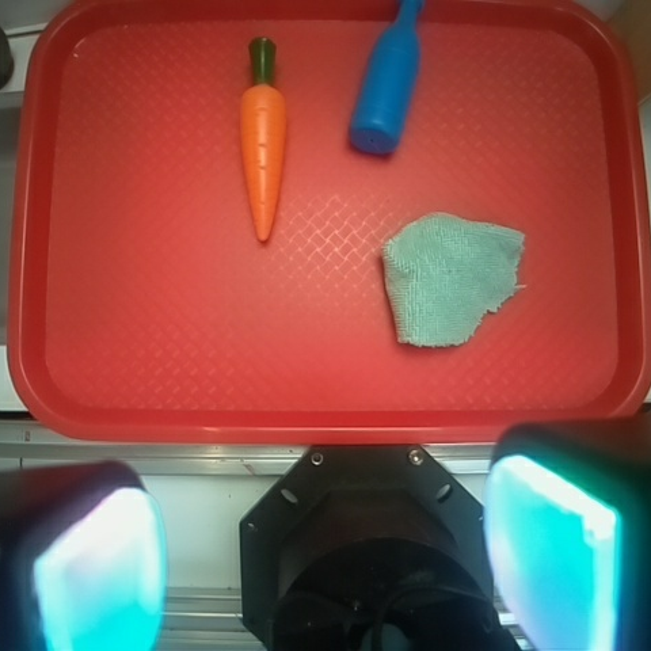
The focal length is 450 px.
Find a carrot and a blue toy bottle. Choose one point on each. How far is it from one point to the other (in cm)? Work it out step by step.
Carrot: at (262, 141), depth: about 28.4 cm
Blue toy bottle: at (385, 86), depth: about 27.6 cm
Offset across the image: about 8.5 cm
Depth offset = 28.4 - 27.6 = 0.8 cm
Total distance = sqrt(offset across the image^2 + depth offset^2) = sqrt(8.5^2 + 0.8^2) = 8.5 cm
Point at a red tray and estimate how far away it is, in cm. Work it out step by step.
Position in the image: (189, 368)
Opposite edges: (15, 221), (646, 221)
Size in pixels = 646 - 15 = 631 px
Actual size: about 42.6 cm
Depth = focal length * actual size / size in pixels = 450 * 42.6 / 631 = 30.4 cm
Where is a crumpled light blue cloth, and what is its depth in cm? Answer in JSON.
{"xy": [448, 277], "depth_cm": 29.3}
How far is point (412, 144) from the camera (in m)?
0.305
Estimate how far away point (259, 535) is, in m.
0.278
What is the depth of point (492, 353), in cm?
30.2
